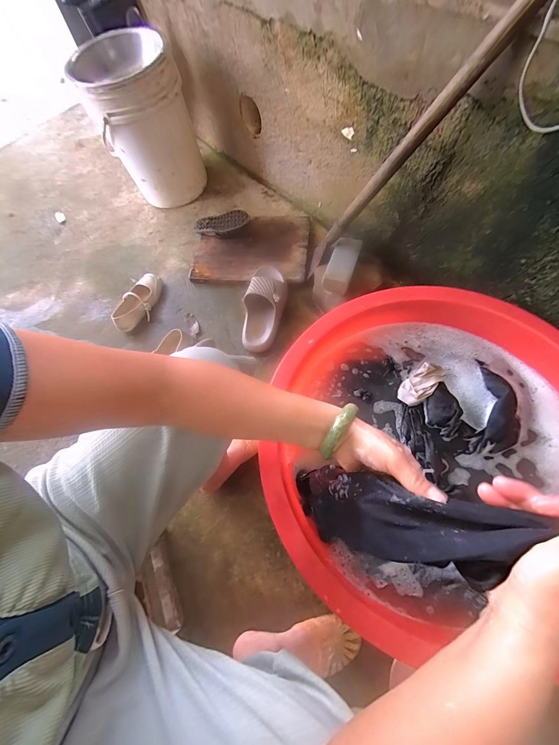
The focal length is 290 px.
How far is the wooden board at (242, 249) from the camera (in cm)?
94.2
